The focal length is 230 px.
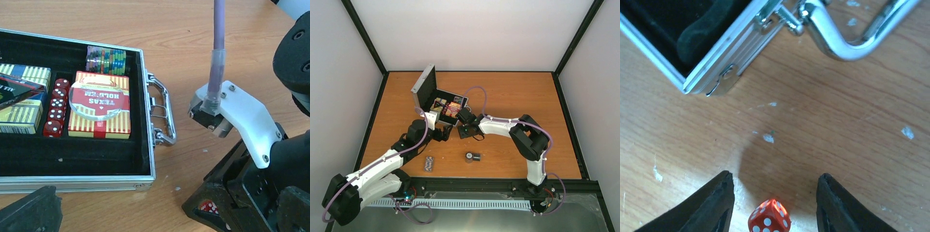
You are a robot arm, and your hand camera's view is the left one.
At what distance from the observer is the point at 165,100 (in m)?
0.330

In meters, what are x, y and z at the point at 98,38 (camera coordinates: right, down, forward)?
(-0.094, -0.130, 0.394)

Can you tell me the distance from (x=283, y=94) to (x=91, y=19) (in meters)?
0.379

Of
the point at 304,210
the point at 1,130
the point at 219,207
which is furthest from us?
the point at 1,130

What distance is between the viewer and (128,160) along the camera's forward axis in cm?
25.9

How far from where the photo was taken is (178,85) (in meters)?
0.367

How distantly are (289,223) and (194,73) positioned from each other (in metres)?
0.334

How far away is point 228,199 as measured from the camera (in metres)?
0.165

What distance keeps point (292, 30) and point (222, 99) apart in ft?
0.229

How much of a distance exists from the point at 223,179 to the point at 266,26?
560 mm

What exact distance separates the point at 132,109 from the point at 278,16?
597 millimetres

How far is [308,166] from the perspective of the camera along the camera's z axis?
0.467 feet

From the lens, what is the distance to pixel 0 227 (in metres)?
0.064

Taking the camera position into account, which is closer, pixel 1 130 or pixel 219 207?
pixel 219 207

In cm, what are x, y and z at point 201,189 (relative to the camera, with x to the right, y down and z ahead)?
(3.8, 6.2, 19.1)

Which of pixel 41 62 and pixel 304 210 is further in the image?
pixel 41 62

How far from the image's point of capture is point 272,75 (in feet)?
1.484

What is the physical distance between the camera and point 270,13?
655mm

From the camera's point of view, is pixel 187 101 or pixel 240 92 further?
pixel 187 101

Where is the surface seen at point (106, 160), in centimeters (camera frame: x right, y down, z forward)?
(-5.3, 4.8, 25.6)

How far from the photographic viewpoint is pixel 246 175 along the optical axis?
15.4 cm

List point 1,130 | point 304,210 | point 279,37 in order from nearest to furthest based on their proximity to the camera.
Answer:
point 304,210 < point 1,130 < point 279,37

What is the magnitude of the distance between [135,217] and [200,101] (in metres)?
0.136
